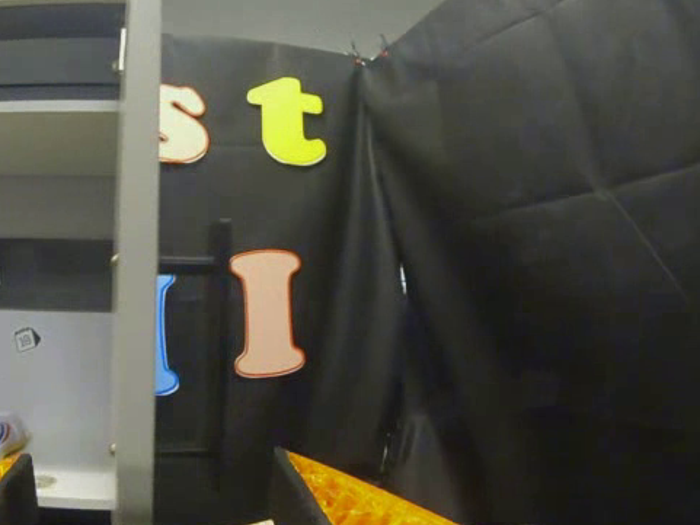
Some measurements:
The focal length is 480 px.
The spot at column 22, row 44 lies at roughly 0.42 meters from the camera.
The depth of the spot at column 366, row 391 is 1.10 meters.
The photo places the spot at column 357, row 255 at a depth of 1.16 meters.
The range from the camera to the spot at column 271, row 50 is 1.17 meters.
